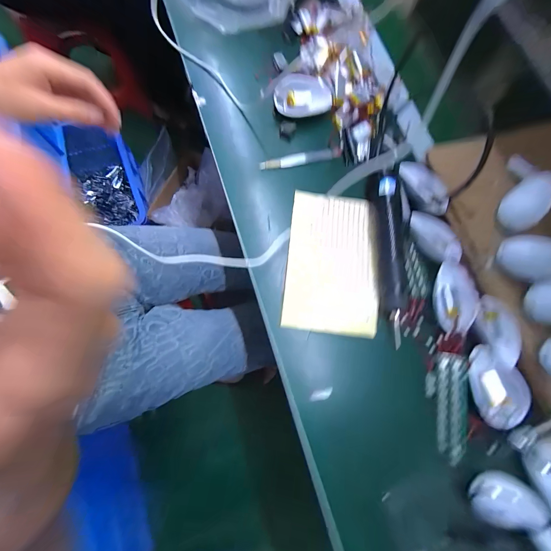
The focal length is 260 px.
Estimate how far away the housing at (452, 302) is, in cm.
33.1
